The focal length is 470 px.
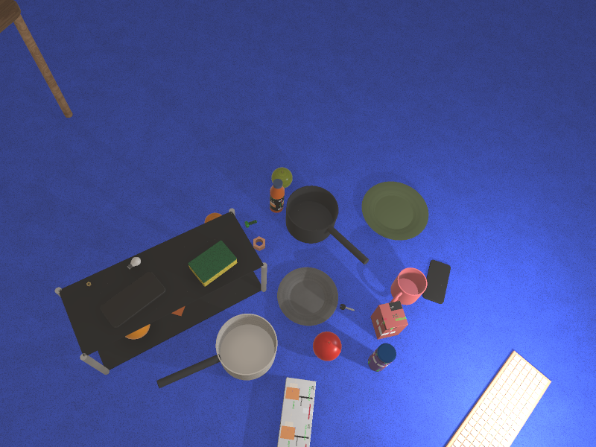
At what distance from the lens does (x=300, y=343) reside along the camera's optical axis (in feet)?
4.602

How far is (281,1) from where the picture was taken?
2.121 m

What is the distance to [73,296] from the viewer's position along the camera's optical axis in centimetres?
122.5

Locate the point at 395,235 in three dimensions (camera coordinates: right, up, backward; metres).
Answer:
(0.328, -0.041, -1.582)

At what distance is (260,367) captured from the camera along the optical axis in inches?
53.47

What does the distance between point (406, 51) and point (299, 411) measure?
1.530m

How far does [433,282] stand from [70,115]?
1423 millimetres

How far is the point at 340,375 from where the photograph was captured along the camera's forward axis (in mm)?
1368

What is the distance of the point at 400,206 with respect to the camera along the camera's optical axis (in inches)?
64.90

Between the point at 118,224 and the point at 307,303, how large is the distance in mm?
673

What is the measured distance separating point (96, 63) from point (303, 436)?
5.184 ft

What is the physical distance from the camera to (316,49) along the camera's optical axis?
199.1 centimetres

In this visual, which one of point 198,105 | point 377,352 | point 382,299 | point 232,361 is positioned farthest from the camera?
point 198,105

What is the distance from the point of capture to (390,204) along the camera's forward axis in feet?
5.413

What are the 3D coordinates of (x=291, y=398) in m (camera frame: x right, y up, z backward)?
(-0.017, -0.483, -1.292)

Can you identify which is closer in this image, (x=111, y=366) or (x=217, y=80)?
(x=111, y=366)

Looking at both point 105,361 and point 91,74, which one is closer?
point 105,361

